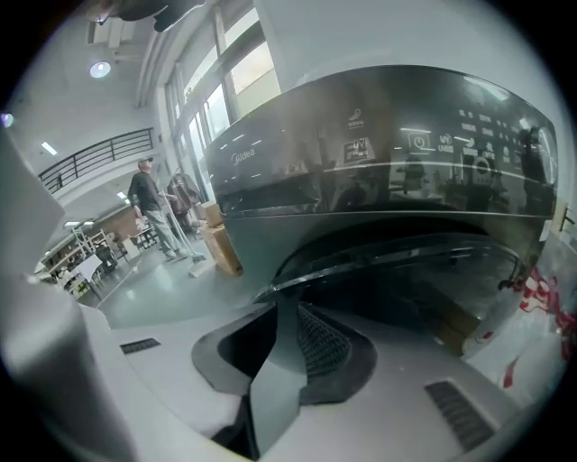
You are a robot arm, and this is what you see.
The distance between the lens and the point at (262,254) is twenty-three centimetres.
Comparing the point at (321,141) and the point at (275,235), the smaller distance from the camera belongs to the point at (321,141).
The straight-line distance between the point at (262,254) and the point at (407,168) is twenty-two centimetres.
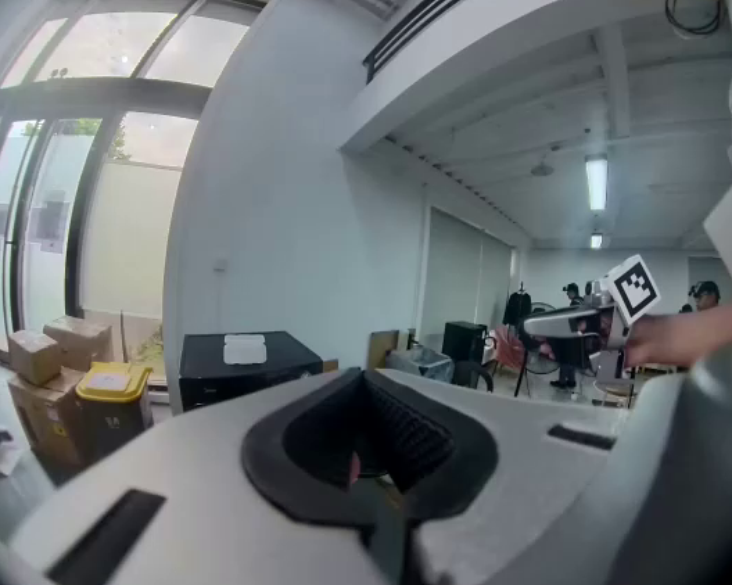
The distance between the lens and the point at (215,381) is sixty-four centimetres.
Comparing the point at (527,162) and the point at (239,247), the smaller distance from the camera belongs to the point at (239,247).
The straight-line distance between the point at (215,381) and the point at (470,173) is three hundred eight centimetres.
